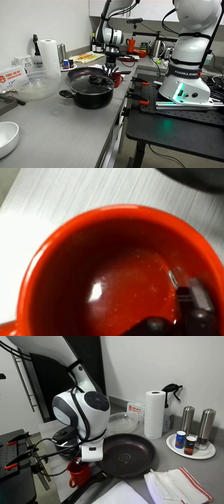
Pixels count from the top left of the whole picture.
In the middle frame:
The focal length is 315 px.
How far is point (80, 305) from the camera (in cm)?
20.1
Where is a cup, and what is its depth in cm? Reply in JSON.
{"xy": [126, 281], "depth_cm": 20.7}
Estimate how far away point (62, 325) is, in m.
0.184
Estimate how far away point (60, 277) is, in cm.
17.6
